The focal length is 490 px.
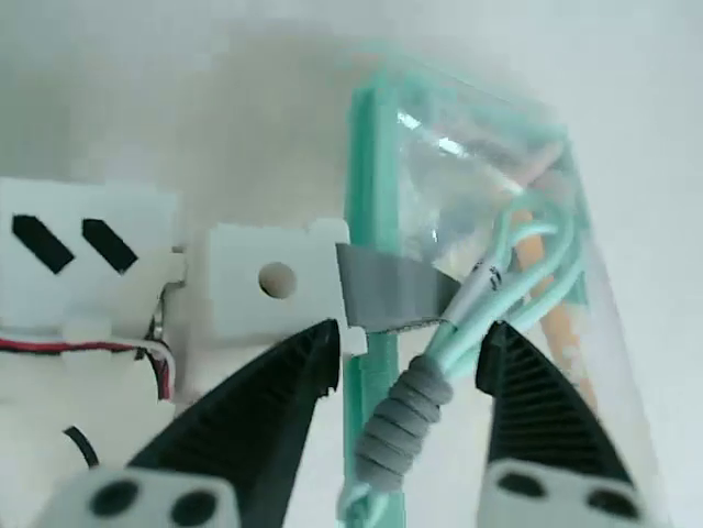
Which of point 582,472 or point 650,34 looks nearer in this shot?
point 582,472

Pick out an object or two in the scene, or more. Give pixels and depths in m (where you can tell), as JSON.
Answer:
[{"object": "wood-coloured pencil", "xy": [562, 331]}, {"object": "pouch", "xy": [471, 187], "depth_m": 0.279}]

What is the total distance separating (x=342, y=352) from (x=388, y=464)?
0.033 meters

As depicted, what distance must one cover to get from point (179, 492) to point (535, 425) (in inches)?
2.45

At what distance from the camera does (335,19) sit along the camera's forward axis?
260 mm

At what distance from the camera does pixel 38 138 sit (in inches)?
9.41

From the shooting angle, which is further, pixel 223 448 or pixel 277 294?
pixel 277 294

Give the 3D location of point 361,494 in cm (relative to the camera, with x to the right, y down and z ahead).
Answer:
(0.0, 6.4, 13.8)

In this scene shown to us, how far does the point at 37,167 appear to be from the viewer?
0.240 meters

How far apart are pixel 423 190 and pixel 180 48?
0.467 feet

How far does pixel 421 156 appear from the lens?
0.881 ft

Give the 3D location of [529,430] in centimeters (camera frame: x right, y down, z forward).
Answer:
(3.0, 3.0, 9.1)

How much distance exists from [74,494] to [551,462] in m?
0.075

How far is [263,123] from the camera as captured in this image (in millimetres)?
258

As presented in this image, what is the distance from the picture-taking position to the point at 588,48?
29.1 cm

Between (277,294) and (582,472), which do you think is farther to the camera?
(277,294)

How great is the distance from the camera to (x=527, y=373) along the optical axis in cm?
10.8

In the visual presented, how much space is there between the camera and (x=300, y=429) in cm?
10.9
